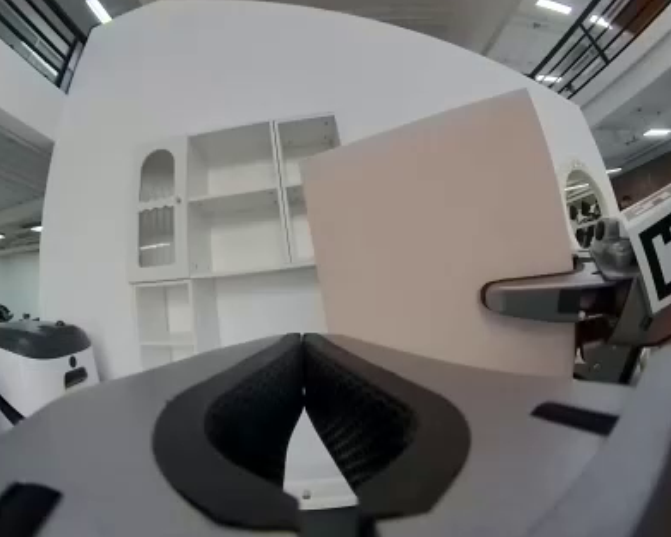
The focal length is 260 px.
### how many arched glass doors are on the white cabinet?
just one

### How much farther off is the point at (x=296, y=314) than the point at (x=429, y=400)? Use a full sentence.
The point at (x=296, y=314) sits deeper in the scene than the point at (x=429, y=400), by 1084 mm.

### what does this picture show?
it's a wide view from a robot gripper of a large pale pink panel or box tilted in front of a white shelving cabinet.

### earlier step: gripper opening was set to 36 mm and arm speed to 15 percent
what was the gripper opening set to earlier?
the gripper opening was set to 36 mm.

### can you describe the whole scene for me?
a gripper with dark, textured fingers is in the foreground, facing a white wall with a white cabinet of open shelves and an arched glass door. a big pale pink panel or box is tilted in front of the cabinet, with another grey gripper-like part at its right edge. there's a white and dark grey machine on the left, and black railings and ceiling lights up above.

